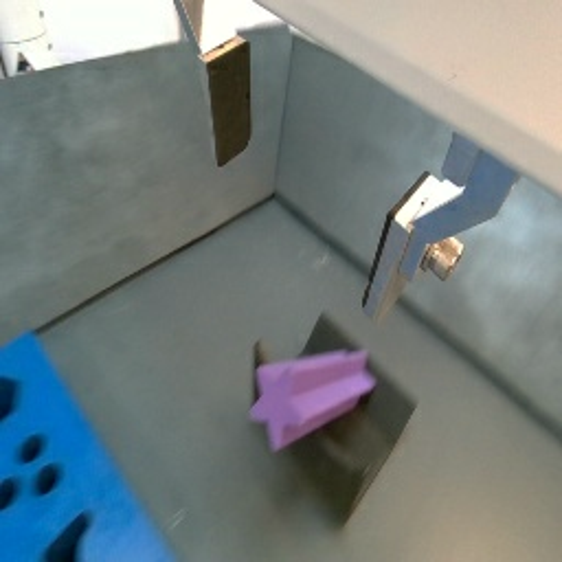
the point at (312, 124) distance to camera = 0.55 metres
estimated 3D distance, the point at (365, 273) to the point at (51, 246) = 0.39 metres
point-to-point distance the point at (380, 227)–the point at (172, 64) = 0.34 metres
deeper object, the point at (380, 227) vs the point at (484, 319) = the point at (380, 227)
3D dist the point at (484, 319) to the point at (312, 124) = 0.33 metres
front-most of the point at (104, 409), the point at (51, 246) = the point at (104, 409)
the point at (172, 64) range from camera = 0.48 metres
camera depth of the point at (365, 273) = 0.48 metres
